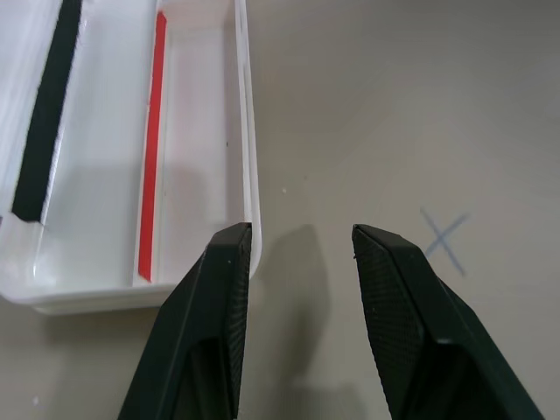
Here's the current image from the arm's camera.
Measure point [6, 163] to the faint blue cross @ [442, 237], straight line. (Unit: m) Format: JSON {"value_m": 0.160}
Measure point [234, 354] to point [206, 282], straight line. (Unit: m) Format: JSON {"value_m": 0.015}
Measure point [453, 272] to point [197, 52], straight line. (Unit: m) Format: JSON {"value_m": 0.152}
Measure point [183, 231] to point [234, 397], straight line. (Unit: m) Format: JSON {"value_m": 0.075}
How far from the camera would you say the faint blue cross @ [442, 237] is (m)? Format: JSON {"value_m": 0.127}
